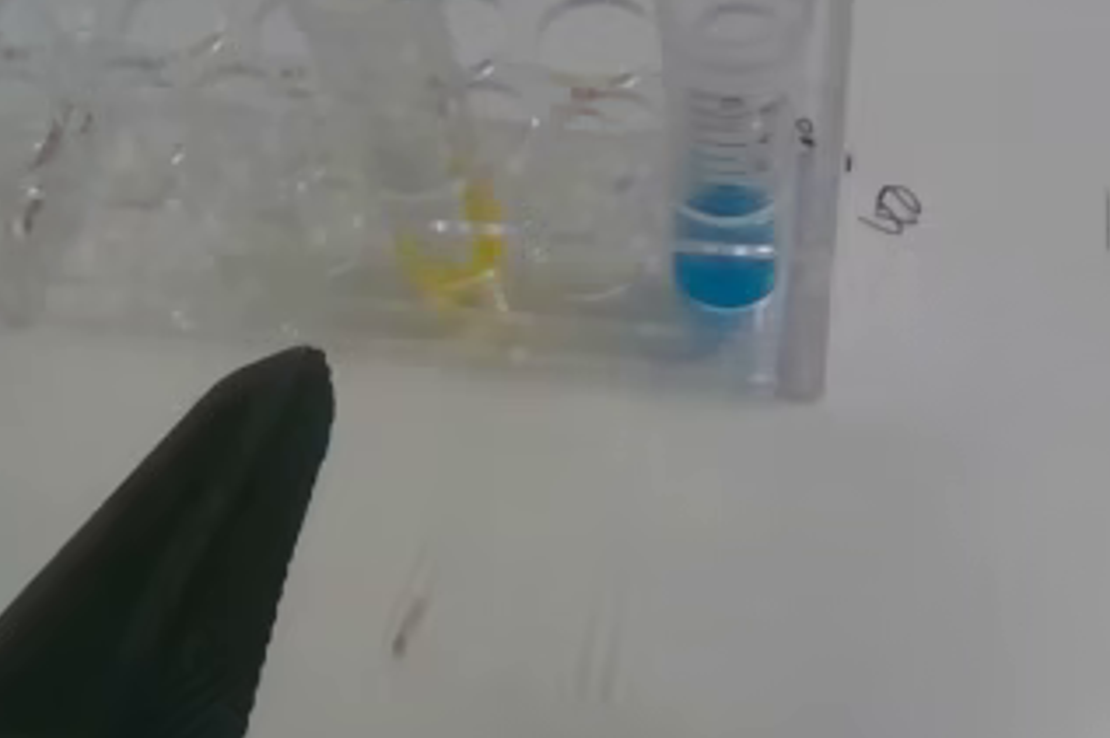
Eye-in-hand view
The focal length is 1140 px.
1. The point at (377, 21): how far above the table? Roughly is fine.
~4in
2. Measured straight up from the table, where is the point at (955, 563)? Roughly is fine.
~0in
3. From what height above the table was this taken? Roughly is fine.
~11in
